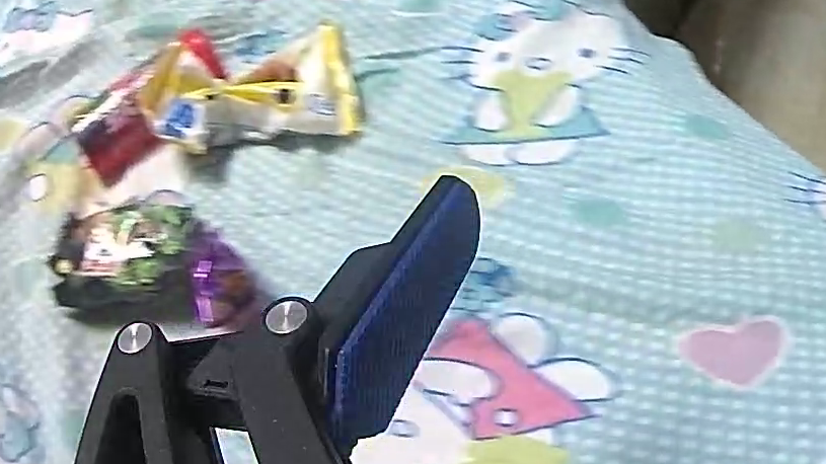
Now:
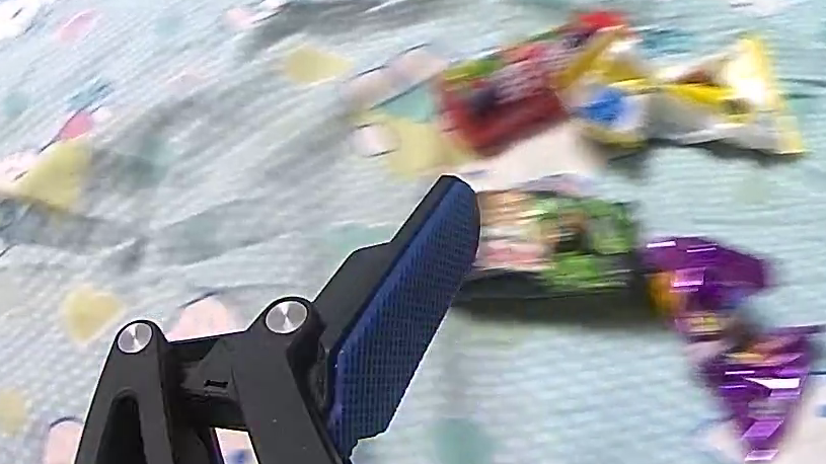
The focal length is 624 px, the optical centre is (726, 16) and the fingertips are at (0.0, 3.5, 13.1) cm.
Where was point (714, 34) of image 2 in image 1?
[302, 27]
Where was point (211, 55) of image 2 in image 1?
out of view
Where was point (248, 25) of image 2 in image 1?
out of view
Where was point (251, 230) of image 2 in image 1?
out of view
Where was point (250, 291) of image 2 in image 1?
out of view
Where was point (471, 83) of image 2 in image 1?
[88, 120]
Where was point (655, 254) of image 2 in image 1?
[192, 251]
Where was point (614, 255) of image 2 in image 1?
[168, 257]
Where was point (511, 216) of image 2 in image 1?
[109, 231]
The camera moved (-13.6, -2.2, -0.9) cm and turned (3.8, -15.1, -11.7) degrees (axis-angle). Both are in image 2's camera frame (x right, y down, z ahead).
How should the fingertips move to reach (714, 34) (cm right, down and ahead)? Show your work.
In image 1: (302, 27)
Lens distortion: too large to triangulate
Depth by eye ~ 32.6 cm
Right of the camera = (x - centre x) * depth / focal length = (714 - 726) * 32.6 / 624 = -0.6 cm
Down from the camera = (y - centre y) * depth / focal length = (34 - 16) * 32.6 / 624 = 0.9 cm
From the fingertips = (right, down, depth) - fingertips = (-0.6, 0.9, 32.6) - (0.0, 3.5, 13.1) = (-0.6, -2.6, 19.5) cm
Would closing now pinch that exact spot? no
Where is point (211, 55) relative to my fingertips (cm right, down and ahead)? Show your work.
In image 1: out of view, so can't triangulate
Depth by eye ~ 22.4 cm
Right of the camera ~ -24.9 cm
Down from the camera ~ 1.9 cm
From the fingertips = (right, down, depth) - fingertips = (-24.9, 1.9, 22.4) - (0.0, 3.5, 13.1) = (-24.9, -1.6, 9.3) cm
Would closing now pinch that exact spot? no
